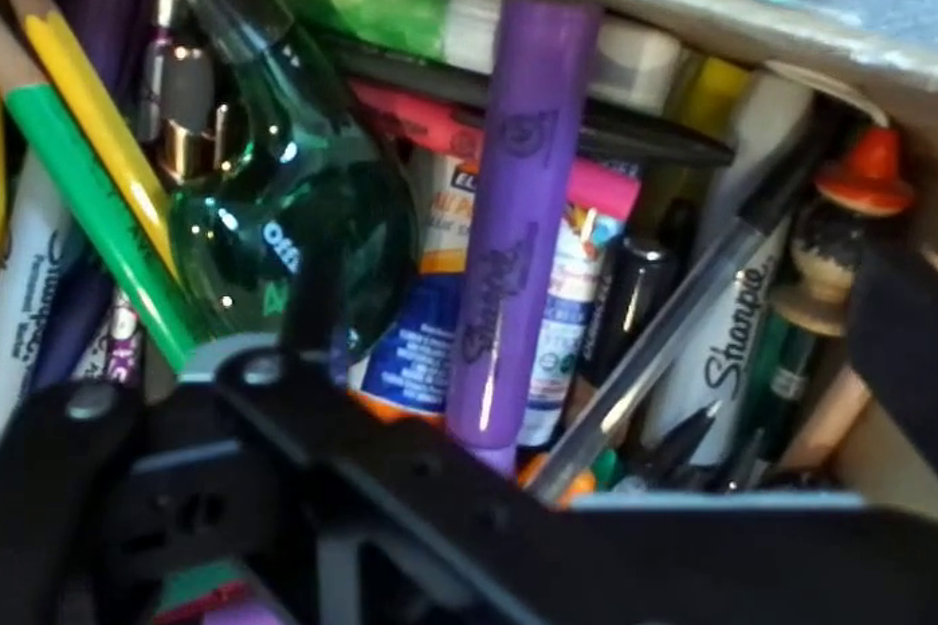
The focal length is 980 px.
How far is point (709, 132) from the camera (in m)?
0.220
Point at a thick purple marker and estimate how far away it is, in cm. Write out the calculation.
Location: (522, 212)
Opposite edges: (473, 221), (557, 236)
Size in the image = √((557 - 473)² + (236 - 221)²) = 85 px
True size ≈ 1.6 cm
Depth = focal length · true size / size in the image = 980 · 1.6 / 85 = 18.4 cm
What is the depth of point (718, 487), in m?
0.216
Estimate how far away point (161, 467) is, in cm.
11.0
